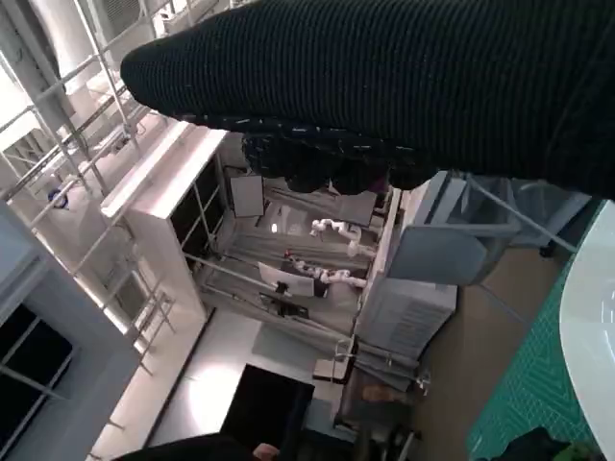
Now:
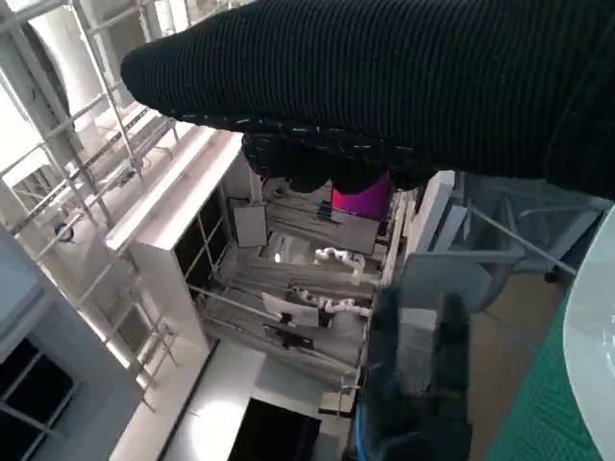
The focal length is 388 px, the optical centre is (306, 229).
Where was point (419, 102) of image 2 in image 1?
on the gripper
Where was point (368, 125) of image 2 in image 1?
on the gripper
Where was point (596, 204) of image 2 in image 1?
hidden
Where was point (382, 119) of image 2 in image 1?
on the gripper
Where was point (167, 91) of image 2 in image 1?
on the gripper
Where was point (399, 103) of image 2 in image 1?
on the gripper
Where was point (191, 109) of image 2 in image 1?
on the gripper
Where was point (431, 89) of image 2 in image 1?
on the gripper
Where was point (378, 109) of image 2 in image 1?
on the gripper
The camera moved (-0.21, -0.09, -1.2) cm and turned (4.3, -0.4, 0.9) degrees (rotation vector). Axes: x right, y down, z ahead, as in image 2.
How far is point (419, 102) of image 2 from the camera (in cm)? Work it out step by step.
In image 1: it moves with the camera, so can't triangulate
Depth ~ 6.3 cm
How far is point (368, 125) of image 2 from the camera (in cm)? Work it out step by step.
In image 1: it moves with the camera, so can't triangulate
Depth ~ 6.8 cm
